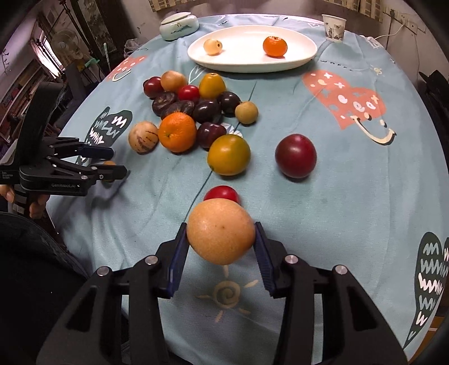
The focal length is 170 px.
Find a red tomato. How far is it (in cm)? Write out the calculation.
Location: (223, 191)
Edges: (207, 192), (238, 195)
Apparent span = √((238 − 207)² + (195 − 192)²) = 31 px
Physical span ≈ 2.6 cm
Depth = focal length × physical span / apparent span = 170 × 2.6 / 31 = 14.3 cm
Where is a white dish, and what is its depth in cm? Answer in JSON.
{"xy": [242, 55], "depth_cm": 26.3}
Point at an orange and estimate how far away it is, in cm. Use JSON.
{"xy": [176, 133], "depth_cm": 17.0}
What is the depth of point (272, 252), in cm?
8.1
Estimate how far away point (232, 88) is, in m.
0.223
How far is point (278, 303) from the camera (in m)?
0.111
